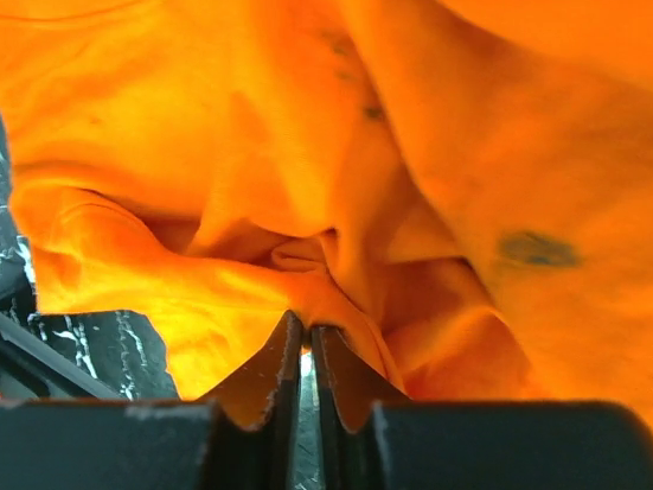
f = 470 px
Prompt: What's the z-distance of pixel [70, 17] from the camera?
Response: The camera is 16.2 centimeters from pixel [70, 17].

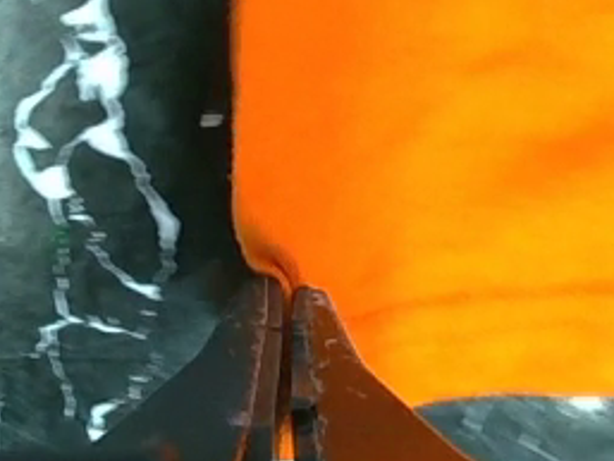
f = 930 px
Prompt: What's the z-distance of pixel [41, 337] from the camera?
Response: The camera is 16.7 centimeters from pixel [41, 337].

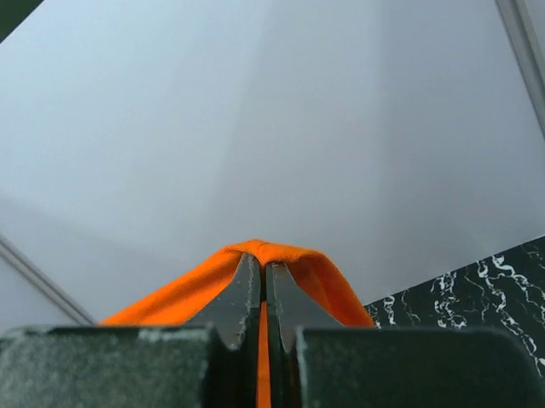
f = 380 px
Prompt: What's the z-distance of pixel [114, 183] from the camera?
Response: The camera is 83.8 centimeters from pixel [114, 183].

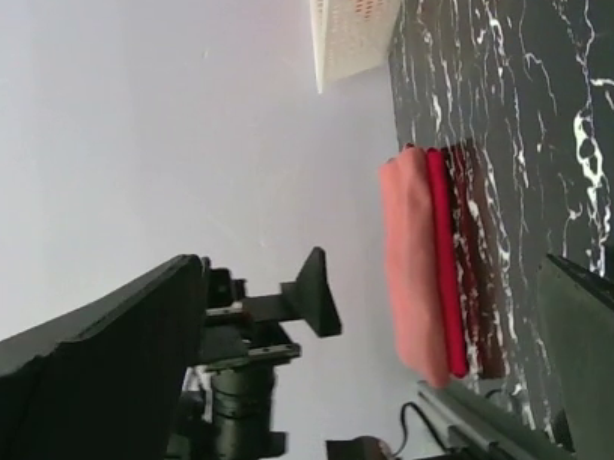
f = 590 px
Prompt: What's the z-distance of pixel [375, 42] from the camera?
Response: The camera is 79.2 centimeters from pixel [375, 42].

